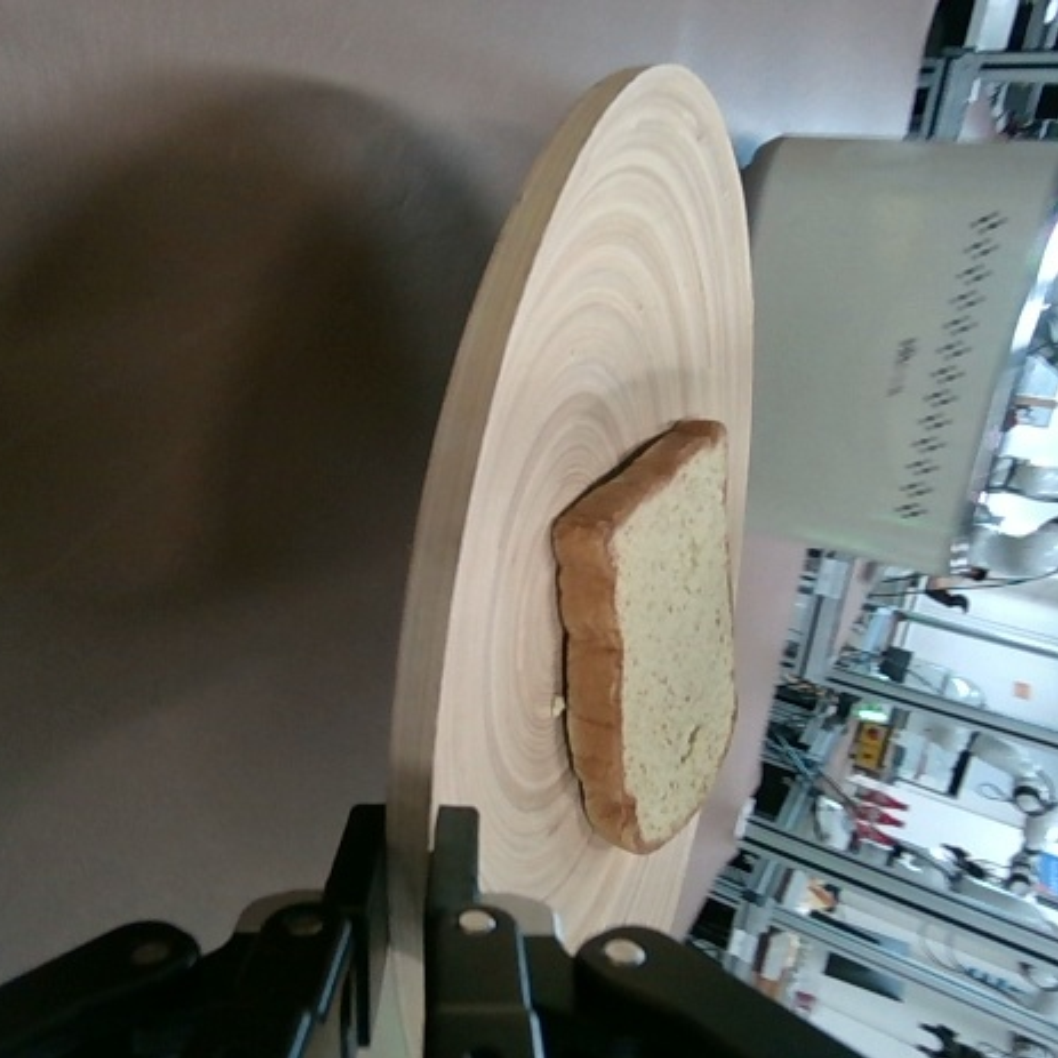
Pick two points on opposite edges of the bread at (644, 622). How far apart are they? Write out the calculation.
True span: about 12.9 cm
Opposite edges: (638, 450), (653, 848)
Span in the image = sqrt((653 - 638)^2 + (848 - 450)^2) = 398 px
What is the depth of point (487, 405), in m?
0.145
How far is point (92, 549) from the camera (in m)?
0.199
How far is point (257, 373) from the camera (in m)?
0.230
